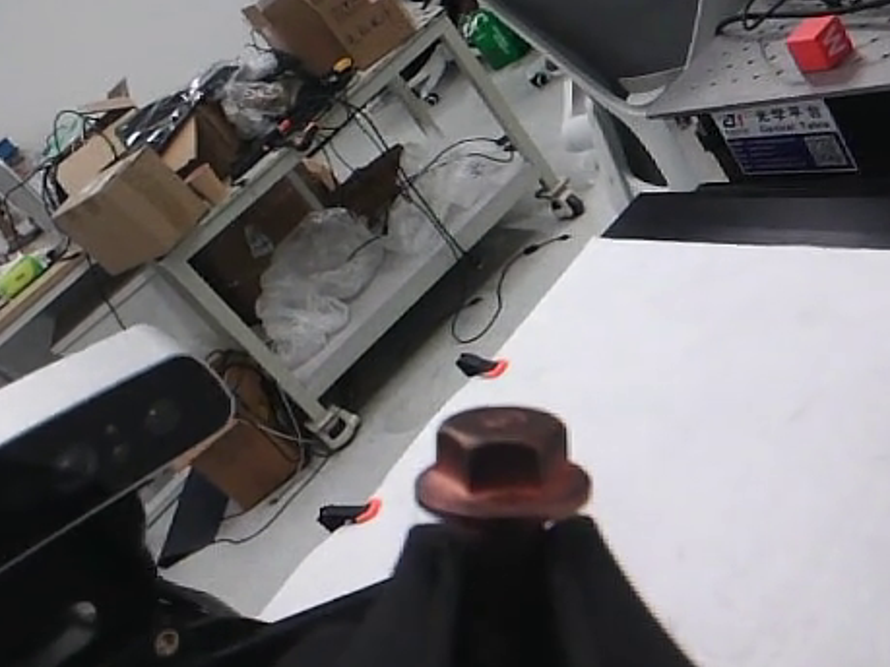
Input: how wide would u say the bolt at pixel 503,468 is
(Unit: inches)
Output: Around 0.6 in across.
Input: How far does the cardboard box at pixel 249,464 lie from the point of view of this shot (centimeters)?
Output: Close to 257.3 cm.
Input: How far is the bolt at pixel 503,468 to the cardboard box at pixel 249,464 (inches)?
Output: Best guess: 101.9 in.
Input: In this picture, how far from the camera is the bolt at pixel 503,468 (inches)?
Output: Estimated at 4.1 in.
